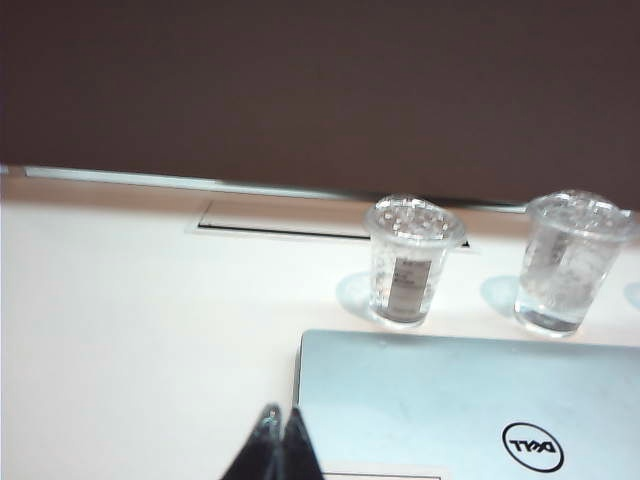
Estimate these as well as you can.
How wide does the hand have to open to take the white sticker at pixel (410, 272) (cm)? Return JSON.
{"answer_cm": 3.1}
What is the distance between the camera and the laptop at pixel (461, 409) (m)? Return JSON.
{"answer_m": 0.340}
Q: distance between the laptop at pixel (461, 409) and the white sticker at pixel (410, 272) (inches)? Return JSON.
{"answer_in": 4.9}
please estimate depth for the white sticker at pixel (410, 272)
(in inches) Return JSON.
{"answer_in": 16.2}
